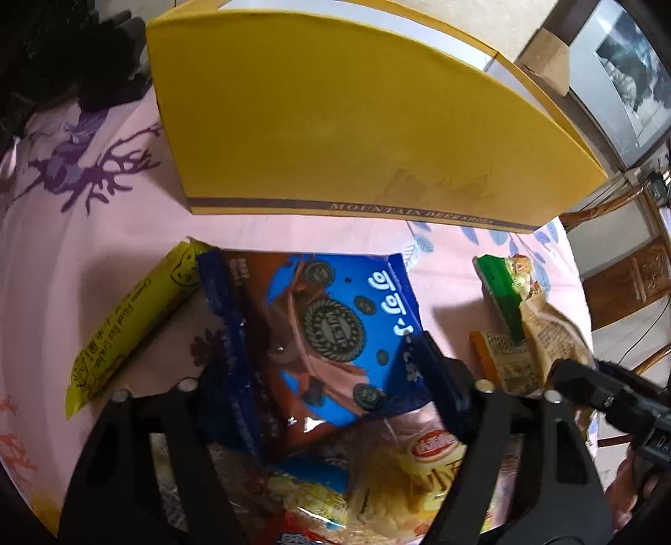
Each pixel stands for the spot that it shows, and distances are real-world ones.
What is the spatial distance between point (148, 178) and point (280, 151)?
0.12 meters

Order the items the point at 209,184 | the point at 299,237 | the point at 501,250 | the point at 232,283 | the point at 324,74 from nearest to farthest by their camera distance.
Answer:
the point at 324,74 < the point at 232,283 < the point at 209,184 < the point at 299,237 < the point at 501,250

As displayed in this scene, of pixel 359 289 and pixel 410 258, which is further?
pixel 410 258

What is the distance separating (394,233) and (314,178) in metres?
0.07

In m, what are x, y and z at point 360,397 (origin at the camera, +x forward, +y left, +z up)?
(0.084, -0.009, -0.047)

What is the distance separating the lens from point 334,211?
6.38 inches

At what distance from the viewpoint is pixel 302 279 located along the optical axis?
10.3 centimetres

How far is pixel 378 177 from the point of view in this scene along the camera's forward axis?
13.3 centimetres

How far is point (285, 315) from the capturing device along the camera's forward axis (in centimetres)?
9.3

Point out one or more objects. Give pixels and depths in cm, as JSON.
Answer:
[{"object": "blue cookie packet", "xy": [319, 327], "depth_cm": 9.4}, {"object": "yellow shoe box", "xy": [335, 125], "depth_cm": 9.8}, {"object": "yellow snack bar", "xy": [130, 323], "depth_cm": 9.3}]

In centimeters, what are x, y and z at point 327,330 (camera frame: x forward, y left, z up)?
(9.4, 0.3, -2.4)

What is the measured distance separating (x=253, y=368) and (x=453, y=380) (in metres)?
0.07

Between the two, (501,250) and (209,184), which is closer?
(209,184)

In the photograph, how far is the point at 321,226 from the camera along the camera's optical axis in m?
0.16

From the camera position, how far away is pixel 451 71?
0.230 feet

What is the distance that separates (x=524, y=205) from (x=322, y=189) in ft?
0.54

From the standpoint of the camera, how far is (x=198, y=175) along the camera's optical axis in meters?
0.11

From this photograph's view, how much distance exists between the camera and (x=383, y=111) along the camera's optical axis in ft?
0.30
